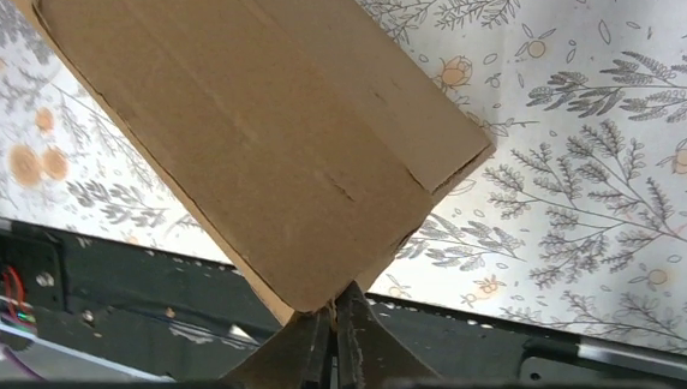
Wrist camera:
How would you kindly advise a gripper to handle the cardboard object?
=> Grip an edge gently to avoid crushing it.
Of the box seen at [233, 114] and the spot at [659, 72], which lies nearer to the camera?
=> The box seen at [233, 114].
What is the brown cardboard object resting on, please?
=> A white surface with a plant print
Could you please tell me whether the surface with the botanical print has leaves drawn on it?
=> Yes, it is decorated with drawings of leafy sprigs.
